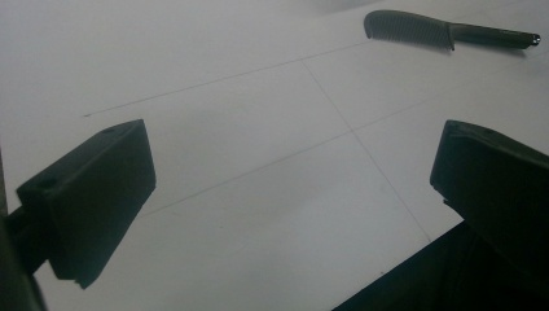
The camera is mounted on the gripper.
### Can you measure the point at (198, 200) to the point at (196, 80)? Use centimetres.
~11.0 cm

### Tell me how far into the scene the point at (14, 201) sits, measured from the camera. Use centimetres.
That's 17.5 cm.

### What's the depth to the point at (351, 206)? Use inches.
The camera is 8.5 in from the point at (351, 206).

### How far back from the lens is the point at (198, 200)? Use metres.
Looks like 0.197 m.

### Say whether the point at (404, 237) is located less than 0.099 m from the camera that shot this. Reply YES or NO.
NO.

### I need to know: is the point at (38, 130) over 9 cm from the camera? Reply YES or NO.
YES.

